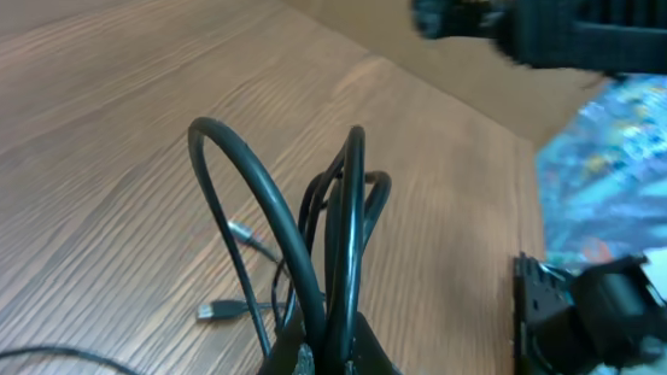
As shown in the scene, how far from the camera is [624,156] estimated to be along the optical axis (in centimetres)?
83.7

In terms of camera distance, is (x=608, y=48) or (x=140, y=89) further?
(x=140, y=89)

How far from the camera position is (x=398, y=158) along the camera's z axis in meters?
0.636

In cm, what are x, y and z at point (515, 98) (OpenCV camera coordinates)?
(38.6, -18.9, 82.5)

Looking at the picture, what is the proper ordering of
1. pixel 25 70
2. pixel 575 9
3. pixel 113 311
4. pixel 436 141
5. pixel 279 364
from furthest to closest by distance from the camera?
1. pixel 436 141
2. pixel 25 70
3. pixel 113 311
4. pixel 575 9
5. pixel 279 364

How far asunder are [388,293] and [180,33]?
0.526m

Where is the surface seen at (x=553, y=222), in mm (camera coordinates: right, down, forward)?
(555, 89, 982)

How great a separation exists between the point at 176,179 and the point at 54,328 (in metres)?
0.189

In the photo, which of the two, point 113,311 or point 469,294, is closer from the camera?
point 113,311

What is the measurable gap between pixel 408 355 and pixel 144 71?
0.500 meters

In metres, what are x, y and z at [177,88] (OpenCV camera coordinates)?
(-0.218, -0.139, 0.550)

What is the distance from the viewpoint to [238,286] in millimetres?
388

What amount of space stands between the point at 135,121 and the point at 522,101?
736 mm

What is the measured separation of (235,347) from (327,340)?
0.995ft

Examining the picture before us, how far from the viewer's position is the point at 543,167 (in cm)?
91.5

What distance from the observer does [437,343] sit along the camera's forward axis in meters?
0.431

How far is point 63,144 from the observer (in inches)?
16.57

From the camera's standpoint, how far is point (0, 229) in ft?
1.120

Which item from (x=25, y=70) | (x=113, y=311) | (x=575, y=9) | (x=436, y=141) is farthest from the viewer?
(x=436, y=141)

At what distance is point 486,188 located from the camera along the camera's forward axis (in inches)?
26.48

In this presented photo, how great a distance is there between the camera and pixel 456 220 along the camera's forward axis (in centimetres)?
58.6
